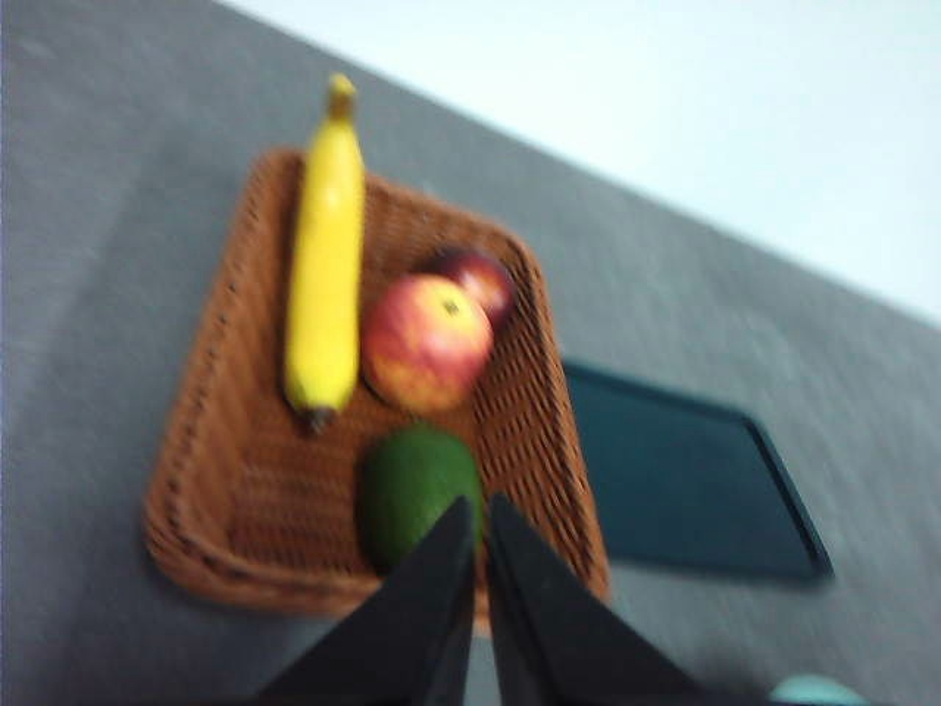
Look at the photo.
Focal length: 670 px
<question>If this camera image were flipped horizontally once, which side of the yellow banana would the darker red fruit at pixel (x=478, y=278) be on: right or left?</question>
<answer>Left</answer>
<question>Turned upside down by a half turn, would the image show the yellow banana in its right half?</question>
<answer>Yes</answer>
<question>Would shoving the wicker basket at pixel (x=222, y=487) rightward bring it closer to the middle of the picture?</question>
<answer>Yes</answer>
